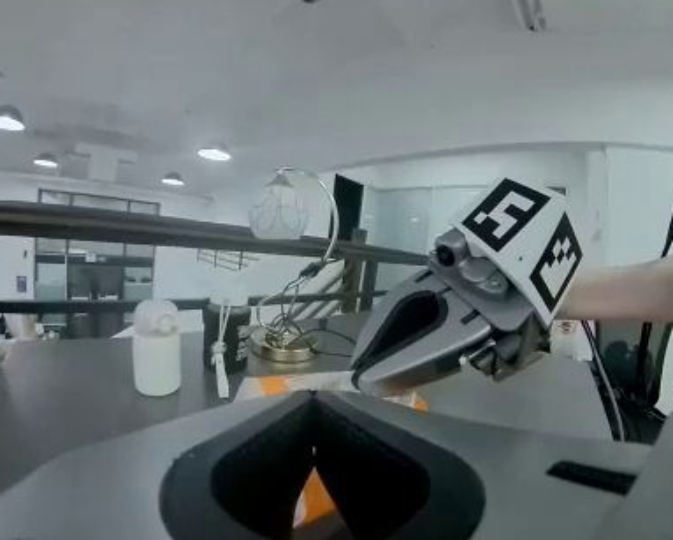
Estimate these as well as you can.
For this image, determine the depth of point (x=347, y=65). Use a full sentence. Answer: The distance between the lens and point (x=347, y=65) is 10.3 ft.
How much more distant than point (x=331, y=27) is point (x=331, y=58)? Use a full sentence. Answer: Taking point (x=331, y=27) as the reference, point (x=331, y=58) is farther away by 1.9 ft.
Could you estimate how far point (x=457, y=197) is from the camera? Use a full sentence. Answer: Point (x=457, y=197) is at a depth of 13.5 ft.
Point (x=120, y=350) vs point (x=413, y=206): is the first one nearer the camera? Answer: yes
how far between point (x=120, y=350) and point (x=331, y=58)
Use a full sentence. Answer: The distance separating point (x=120, y=350) and point (x=331, y=58) is roughly 13.0 ft.
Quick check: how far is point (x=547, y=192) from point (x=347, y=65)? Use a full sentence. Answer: Point (x=547, y=192) and point (x=347, y=65) sit about 13.5 ft from each other.
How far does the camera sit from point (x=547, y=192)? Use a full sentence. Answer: The distance from the camera to point (x=547, y=192) is 0.5 ft.
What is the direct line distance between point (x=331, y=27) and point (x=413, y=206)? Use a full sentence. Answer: The actual distance between point (x=331, y=27) and point (x=413, y=206) is close to 10.3 ft.
